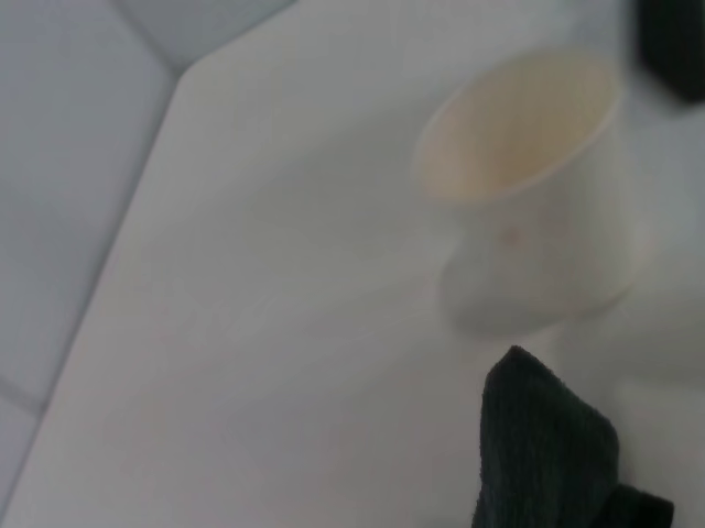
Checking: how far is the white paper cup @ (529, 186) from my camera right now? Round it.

21cm

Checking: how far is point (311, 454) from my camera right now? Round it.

30cm

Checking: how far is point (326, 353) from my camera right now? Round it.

33cm

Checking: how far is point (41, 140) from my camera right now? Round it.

49cm

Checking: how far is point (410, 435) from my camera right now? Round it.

27cm

